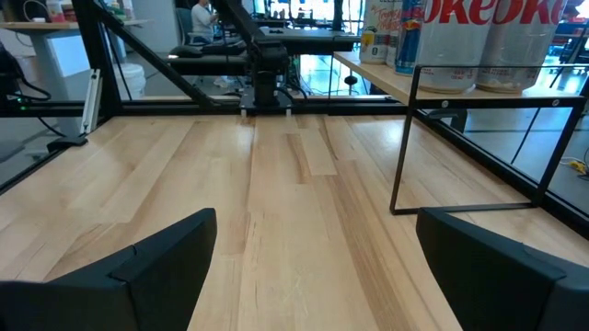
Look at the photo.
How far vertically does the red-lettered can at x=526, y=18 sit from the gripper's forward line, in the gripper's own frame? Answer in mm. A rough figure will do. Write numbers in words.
Up: ninety-two millimetres
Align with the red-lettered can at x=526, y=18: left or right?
Right
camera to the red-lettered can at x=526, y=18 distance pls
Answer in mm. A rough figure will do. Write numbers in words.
Three hundred seven millimetres
